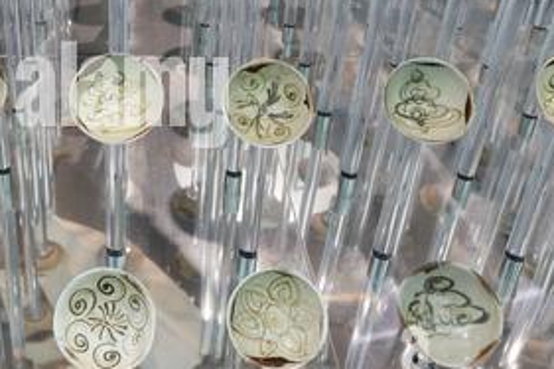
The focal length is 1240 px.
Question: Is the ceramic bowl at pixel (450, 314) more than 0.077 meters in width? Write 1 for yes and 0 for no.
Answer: 1

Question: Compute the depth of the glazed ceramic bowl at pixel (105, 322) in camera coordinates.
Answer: approximately 1.71 meters

